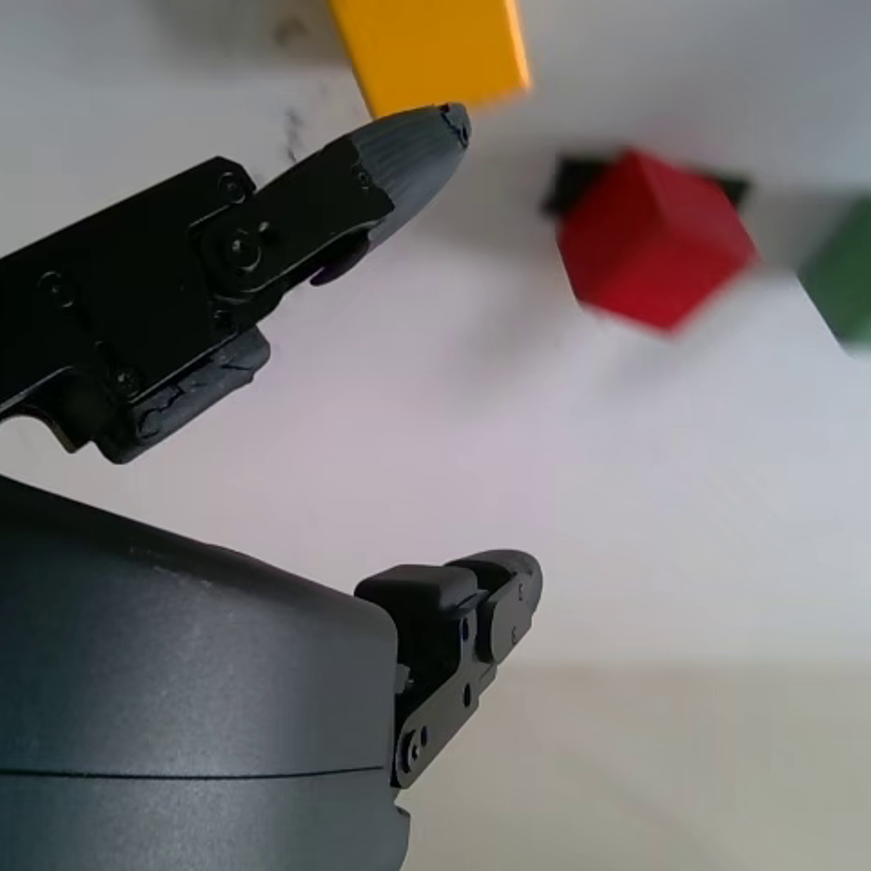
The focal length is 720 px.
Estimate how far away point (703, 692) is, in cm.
79.7
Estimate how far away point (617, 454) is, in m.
0.44
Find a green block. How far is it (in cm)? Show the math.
Pixel: (853, 280)
Edge pixels: (851, 213), (851, 342)
Size in the image = 342 − 213 = 129 px
Physical size ≈ 5.7 cm
Distance = focal length × physical size ÷ size in the image = 720 × 5.7 ÷ 129 = 31.8 cm
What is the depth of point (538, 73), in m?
0.25
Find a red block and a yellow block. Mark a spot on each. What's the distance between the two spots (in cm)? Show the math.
Red block: at (652, 240), depth ≈ 25.2 cm
Yellow block: at (421, 53), depth ≈ 19.4 cm
Offset in the image plane ≈ 9.5 cm
Depth offset = 25.2 − 19.4 = 5.8 cm
Straight-line distance = √(offset in the image plane² + depth offset²) = √(9.5² + 5.8²) = 11.1 cm
